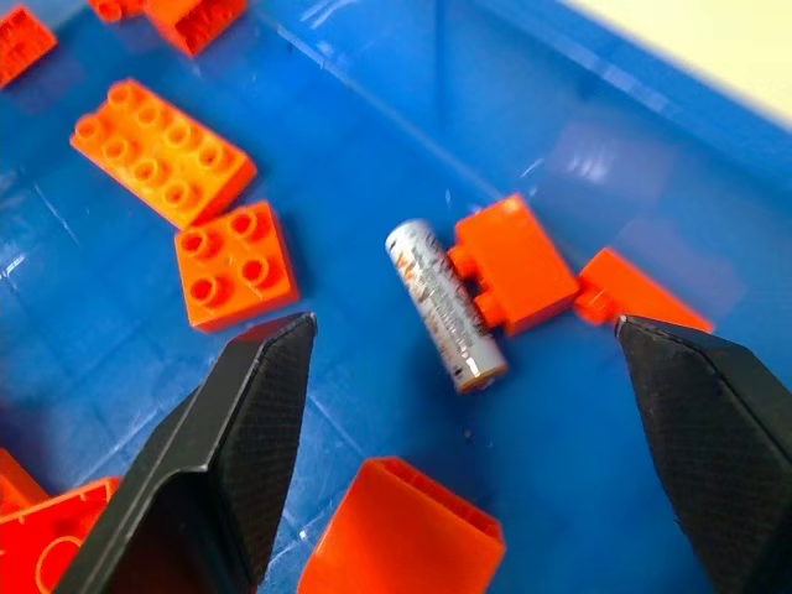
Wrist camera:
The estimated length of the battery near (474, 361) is 4.7 cm.
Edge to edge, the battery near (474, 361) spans 1.2 cm.
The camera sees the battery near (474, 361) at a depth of 11.5 cm.
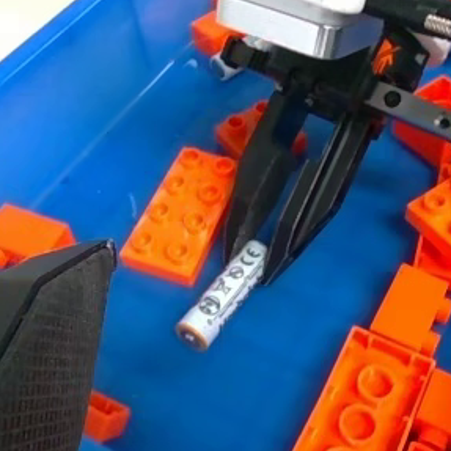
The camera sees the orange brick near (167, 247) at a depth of 23.1 cm.
